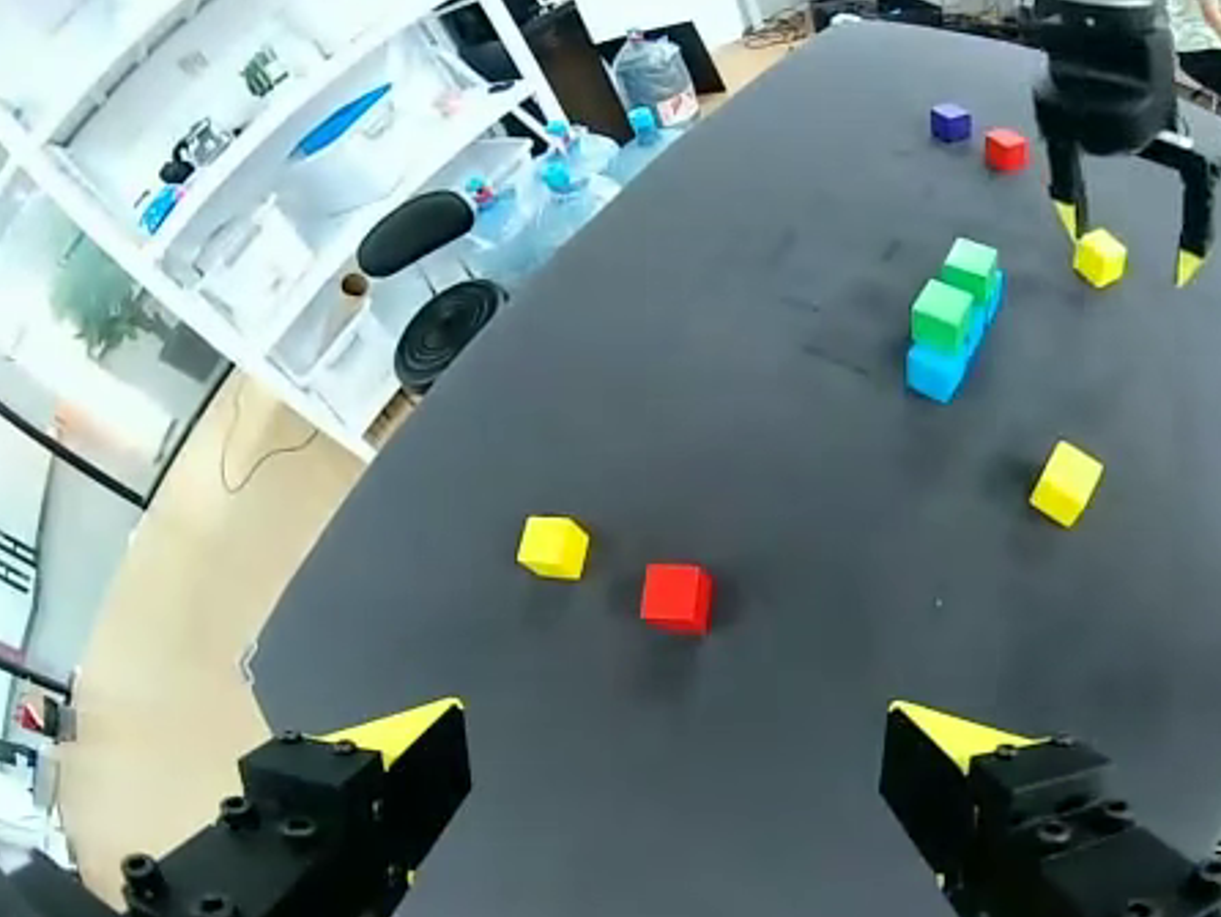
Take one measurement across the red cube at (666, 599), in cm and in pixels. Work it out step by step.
Actual span ≈ 3.7 cm
Endpoints: (641, 599), (710, 599)
Span in the image = 710 - 641 = 69 px
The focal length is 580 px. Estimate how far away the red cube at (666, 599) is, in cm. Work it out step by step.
Depth = focal length · actual span / span in the image = 580 · 3.7 / 69 = 31.1 cm
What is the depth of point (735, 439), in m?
0.37
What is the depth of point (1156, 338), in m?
0.30
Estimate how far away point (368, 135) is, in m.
1.06
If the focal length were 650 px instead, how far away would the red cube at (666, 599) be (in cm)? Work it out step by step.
Depth = focal length · actual span / span in the image = 650 · 3.7 / 69 = 34.9 cm
